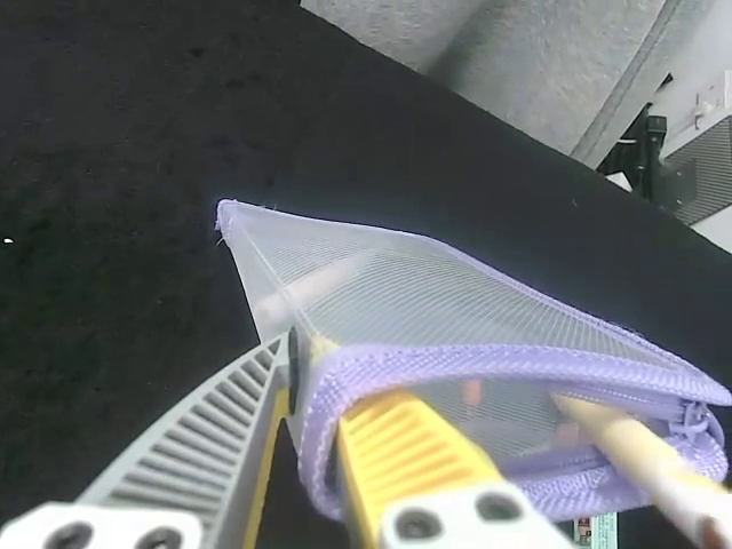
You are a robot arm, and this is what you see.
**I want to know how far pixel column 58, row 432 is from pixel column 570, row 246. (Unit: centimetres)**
Around 32.2 cm

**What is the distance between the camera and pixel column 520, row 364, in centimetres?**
Around 11.7 cm

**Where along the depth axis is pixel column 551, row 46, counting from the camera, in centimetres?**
Around 45.6 cm

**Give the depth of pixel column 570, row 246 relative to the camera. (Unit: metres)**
Around 0.363 m

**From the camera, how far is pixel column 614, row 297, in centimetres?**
Around 35.7 cm

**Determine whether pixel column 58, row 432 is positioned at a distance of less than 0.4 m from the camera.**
Yes

